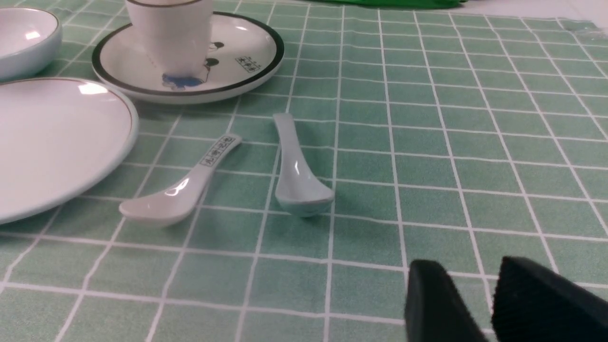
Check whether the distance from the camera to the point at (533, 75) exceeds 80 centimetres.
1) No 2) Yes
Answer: 1)
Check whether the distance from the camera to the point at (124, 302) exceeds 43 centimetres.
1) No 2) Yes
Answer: 1)
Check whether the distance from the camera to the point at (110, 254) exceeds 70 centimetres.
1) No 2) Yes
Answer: 1)
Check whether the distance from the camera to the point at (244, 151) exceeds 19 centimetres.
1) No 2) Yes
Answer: 2)
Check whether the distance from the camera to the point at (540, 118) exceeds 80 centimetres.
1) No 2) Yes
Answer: 1)
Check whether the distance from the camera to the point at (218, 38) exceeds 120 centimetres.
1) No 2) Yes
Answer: 1)
